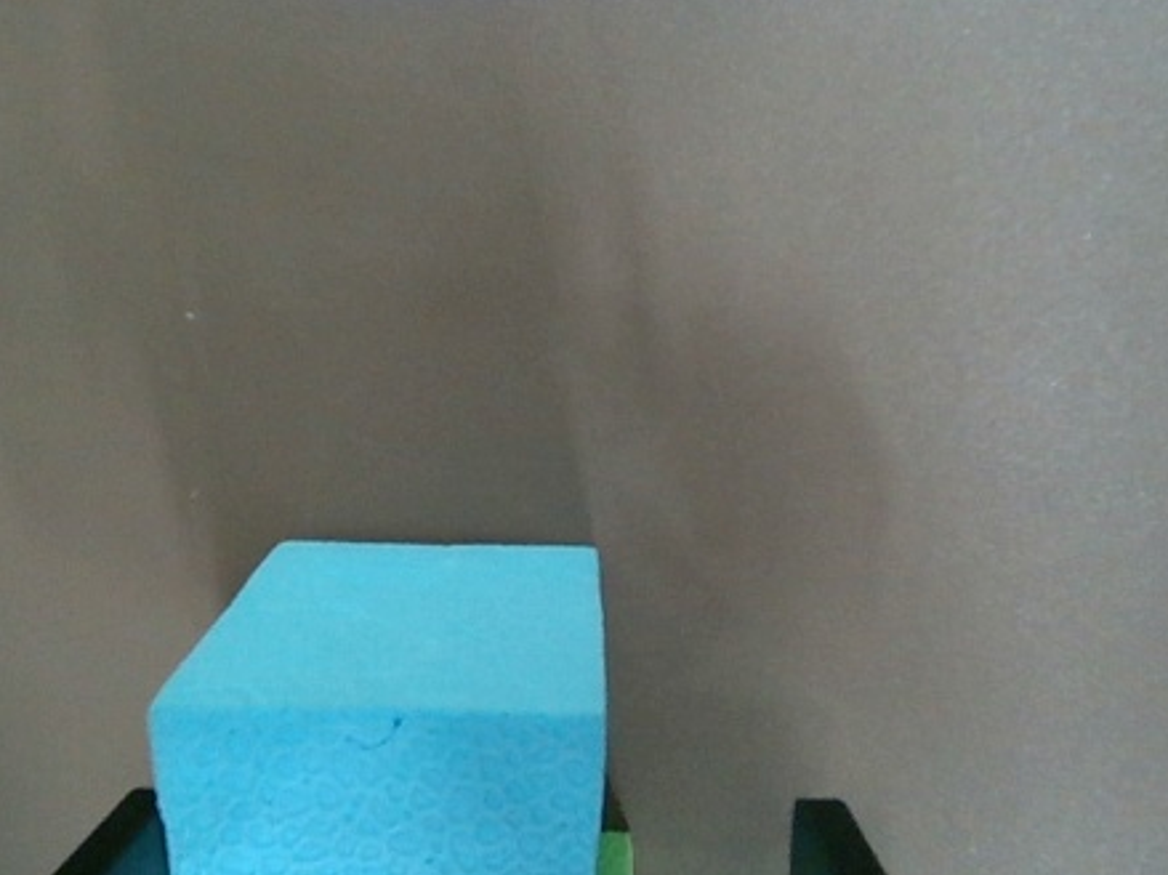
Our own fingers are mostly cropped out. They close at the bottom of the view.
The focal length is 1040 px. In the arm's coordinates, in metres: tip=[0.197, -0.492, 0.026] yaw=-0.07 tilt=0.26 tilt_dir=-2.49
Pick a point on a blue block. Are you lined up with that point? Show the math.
Blue block: pixel (379, 740)
Spot straight below the gripper: (491, 850)
Error right in the image ≈ -0.007 m
Error up in the image ≈ 0.036 m
Image right, in the arm's axes = (cos(yaw), sin(yaw)) = (cos(-0.07), sin(-0.07)) = (0.998, -0.070)
Image up, in the arm's axes = (-sin(yaw), cos(yaw)) = (0.070, 0.998)
Move = error right · image right + error up · image up = -0.007 · (0.998, -0.070) + 0.036 · (0.070, 0.998) = (-0.004, 0.036) m
New position = tip + move = (0.197, -0.492) + (-0.004, 0.036) = (0.193, -0.456) m
Distance to move = √((-0.004)² + 0.036²) = 0.036 m
Lined up (within 0.02 m)? 0.036 ≥ 0.02, so no
